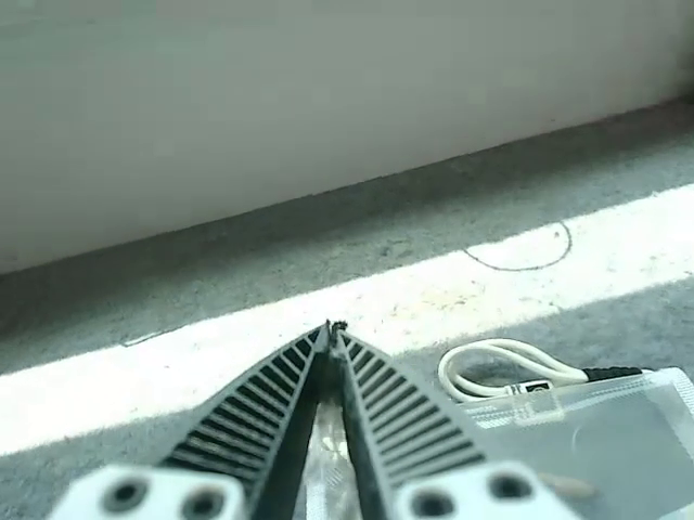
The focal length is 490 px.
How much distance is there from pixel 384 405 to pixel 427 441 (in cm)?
1.4

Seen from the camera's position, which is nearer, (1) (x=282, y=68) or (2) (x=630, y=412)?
(2) (x=630, y=412)

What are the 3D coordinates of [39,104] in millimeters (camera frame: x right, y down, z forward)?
(-275, -140, 442)

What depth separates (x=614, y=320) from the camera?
350 mm

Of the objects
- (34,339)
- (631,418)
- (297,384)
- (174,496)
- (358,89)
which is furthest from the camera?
(358,89)

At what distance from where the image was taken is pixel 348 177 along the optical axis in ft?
1.834

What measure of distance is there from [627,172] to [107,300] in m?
0.526

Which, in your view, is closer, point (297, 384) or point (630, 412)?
point (297, 384)

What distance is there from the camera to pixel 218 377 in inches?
14.32

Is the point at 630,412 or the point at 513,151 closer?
the point at 630,412

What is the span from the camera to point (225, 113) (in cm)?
48.5

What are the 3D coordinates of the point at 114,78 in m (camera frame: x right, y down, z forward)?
(-0.208, -0.164, 0.445)

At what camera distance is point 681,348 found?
322 mm

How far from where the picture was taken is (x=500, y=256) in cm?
42.4

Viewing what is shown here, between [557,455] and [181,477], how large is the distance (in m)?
0.260

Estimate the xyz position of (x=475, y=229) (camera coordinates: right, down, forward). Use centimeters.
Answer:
(12.3, -2.9, 46.1)

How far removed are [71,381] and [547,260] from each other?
396mm

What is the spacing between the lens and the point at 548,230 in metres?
0.443

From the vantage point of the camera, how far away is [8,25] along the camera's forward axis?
1.316ft

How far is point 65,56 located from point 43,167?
0.365 feet

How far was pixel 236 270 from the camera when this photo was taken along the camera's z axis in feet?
1.533

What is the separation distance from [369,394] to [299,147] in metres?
0.445

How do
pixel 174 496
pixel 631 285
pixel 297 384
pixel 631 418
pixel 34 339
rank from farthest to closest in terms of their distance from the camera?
1. pixel 34 339
2. pixel 631 285
3. pixel 631 418
4. pixel 297 384
5. pixel 174 496
